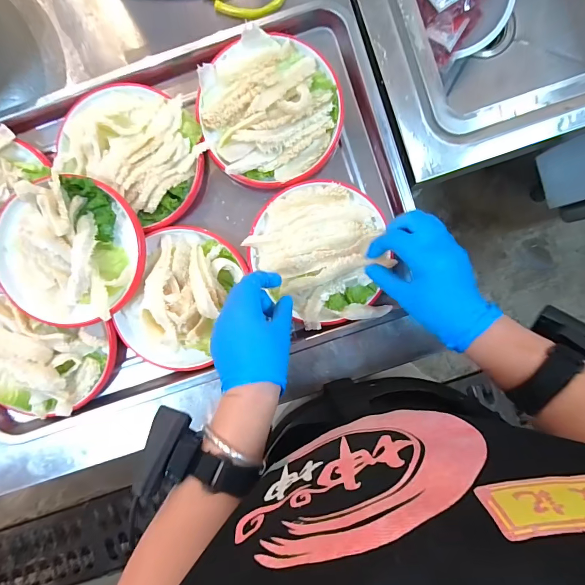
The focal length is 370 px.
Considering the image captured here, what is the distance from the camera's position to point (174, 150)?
43.5cm

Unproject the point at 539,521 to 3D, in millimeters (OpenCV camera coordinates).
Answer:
(100, 93, 149)

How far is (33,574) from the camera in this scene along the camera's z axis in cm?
127.9

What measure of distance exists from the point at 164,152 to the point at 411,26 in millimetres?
348

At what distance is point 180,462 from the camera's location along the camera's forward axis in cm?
30.5

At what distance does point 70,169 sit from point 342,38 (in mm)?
368

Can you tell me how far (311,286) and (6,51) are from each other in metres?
0.511

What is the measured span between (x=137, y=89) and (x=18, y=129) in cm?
15.4

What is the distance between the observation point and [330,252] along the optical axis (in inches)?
17.36

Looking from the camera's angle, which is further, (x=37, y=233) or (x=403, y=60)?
(x=403, y=60)

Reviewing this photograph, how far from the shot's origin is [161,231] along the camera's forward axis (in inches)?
17.76

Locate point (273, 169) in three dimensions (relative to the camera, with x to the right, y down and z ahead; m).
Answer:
(-0.023, -0.149, 0.445)

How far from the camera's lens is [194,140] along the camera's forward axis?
440 millimetres

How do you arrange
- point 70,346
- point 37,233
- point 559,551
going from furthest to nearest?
point 70,346 → point 37,233 → point 559,551

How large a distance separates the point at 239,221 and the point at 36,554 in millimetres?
1552

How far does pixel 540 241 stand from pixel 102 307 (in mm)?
1310

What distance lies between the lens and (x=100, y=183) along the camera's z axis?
16.87 inches

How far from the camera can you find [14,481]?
18.90 inches

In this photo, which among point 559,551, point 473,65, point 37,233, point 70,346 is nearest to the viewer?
point 559,551

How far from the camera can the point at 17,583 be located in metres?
1.266

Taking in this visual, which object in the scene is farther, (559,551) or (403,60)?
(403,60)

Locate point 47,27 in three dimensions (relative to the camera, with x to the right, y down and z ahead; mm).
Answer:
(-307, -332, 460)

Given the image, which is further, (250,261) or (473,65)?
(473,65)
